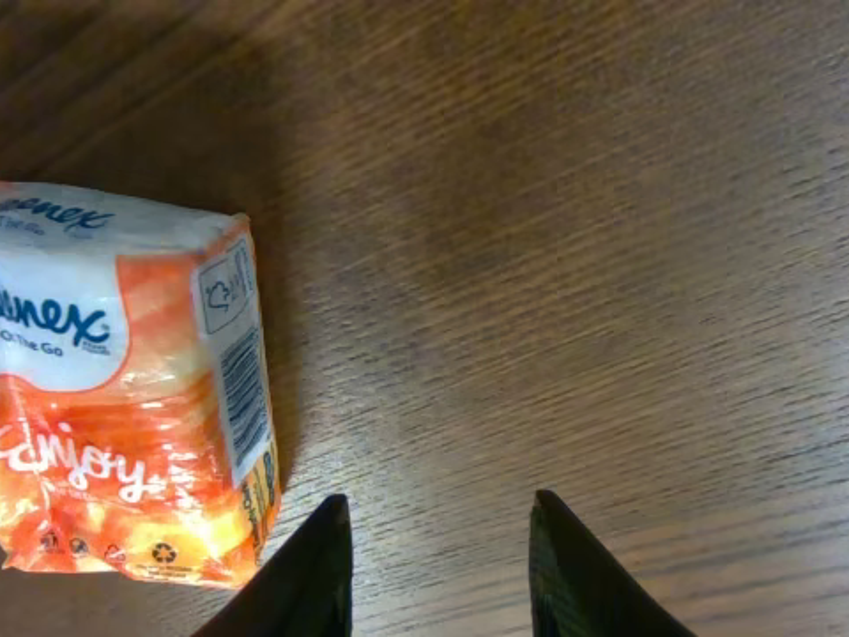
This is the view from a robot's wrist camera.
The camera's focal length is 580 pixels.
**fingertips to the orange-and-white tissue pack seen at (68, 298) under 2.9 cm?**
No

